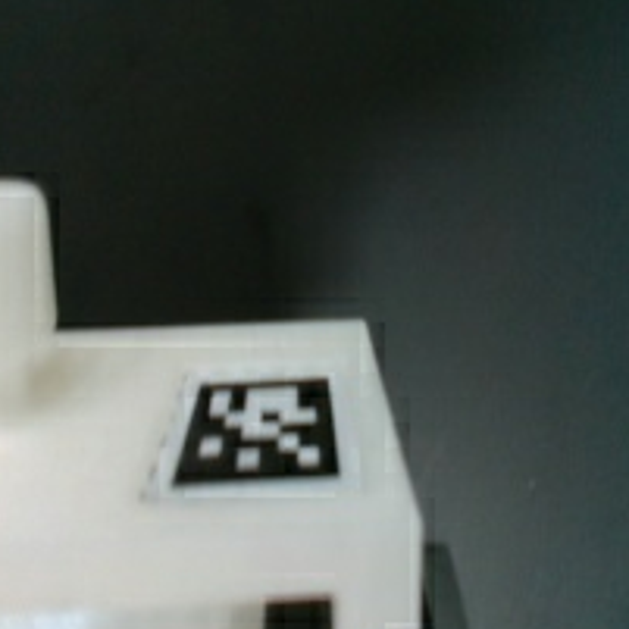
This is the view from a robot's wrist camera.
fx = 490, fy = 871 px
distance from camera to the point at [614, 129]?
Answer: 12.0 cm, roughly.
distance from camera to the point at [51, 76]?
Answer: 10.0 cm, roughly.
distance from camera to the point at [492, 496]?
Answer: 12.8 cm, roughly.
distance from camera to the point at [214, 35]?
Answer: 10.3 cm, roughly.
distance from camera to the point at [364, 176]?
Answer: 11.2 cm, roughly.
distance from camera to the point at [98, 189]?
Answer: 10.4 cm, roughly.
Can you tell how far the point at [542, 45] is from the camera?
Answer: Depth: 11.5 cm.
